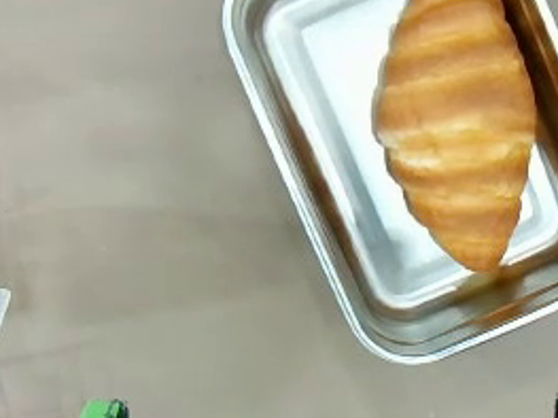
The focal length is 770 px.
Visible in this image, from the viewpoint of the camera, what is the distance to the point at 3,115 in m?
0.376

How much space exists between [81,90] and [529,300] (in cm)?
23.7

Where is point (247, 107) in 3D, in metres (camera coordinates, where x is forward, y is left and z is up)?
(0.366, 0.015, 0.049)

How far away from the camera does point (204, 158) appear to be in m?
0.371

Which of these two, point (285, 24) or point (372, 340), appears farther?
point (285, 24)

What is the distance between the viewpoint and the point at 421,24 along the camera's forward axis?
325 millimetres

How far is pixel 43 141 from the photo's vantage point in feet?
1.233

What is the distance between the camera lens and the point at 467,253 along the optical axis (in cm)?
34.1

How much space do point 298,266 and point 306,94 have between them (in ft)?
0.274

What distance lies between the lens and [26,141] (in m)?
0.377

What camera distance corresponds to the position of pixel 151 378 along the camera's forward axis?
1.277ft

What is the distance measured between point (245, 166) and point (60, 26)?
11.7 centimetres

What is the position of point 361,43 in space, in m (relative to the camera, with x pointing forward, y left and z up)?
(0.356, -0.039, 0.078)

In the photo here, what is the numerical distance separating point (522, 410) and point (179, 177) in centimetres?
21.2

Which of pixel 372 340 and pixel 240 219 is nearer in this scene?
pixel 372 340

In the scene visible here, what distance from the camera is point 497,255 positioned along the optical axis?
341 mm

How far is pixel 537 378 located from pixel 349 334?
101mm

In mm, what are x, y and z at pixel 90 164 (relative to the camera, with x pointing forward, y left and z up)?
(376, 94, 22)

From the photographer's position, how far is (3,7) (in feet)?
1.207

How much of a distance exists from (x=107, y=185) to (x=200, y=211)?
4.9cm
